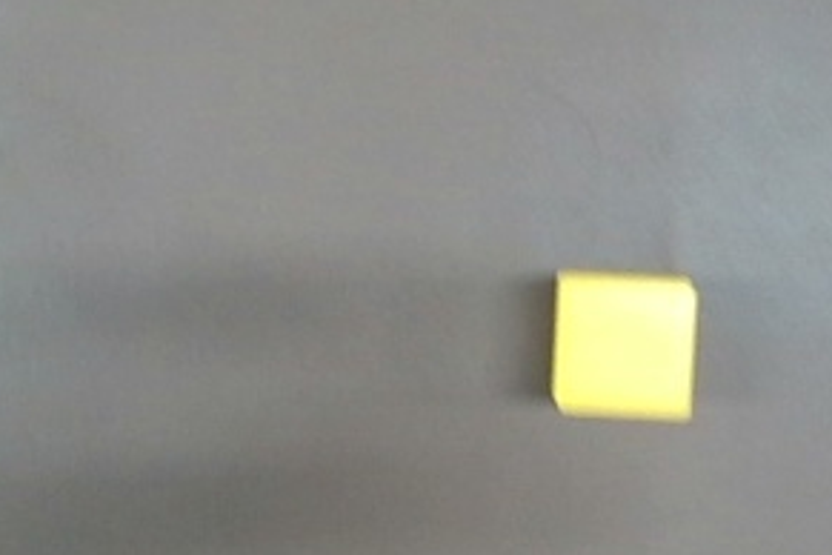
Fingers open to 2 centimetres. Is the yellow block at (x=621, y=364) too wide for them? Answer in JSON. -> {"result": true}
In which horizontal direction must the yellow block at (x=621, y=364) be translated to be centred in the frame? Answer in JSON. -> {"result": "left"}
